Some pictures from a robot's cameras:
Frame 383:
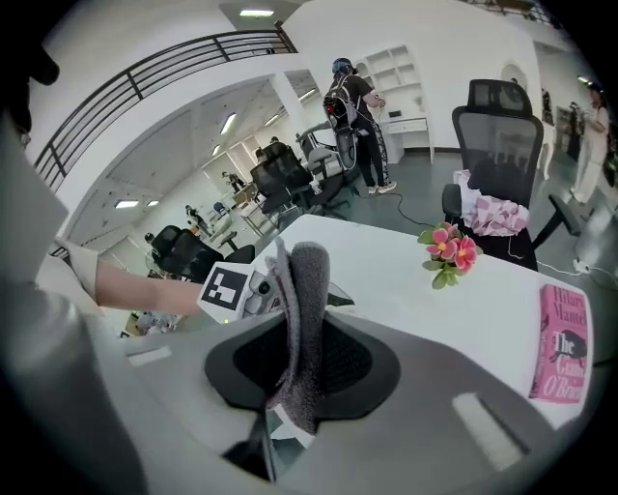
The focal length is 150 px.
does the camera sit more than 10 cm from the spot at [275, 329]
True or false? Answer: False.
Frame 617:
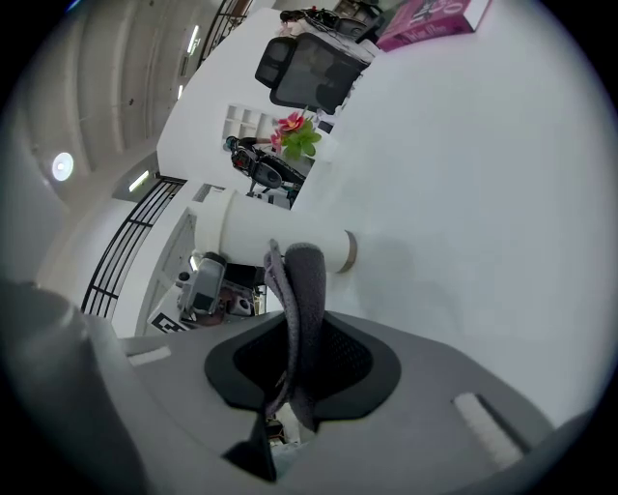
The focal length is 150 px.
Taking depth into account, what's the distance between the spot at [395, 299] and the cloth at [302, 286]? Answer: 10.6 cm.
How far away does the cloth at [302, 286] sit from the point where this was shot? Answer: 7.7 cm.
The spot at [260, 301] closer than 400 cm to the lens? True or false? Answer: True.
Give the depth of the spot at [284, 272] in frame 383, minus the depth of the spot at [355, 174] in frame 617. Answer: -14.1 cm.
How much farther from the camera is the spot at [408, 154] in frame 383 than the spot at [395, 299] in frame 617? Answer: 210.7 cm.
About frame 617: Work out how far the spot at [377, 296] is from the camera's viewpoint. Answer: 14.5 cm.
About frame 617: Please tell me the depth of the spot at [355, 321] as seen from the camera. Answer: 7.6 cm.
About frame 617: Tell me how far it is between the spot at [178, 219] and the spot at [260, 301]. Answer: 234.4 cm.
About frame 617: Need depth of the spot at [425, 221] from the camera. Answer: 11.3 cm.
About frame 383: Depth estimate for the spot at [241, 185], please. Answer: 483.1 cm.
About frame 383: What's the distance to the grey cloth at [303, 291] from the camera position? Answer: 8.4 cm.
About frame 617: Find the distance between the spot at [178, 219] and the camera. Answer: 237.4 cm.
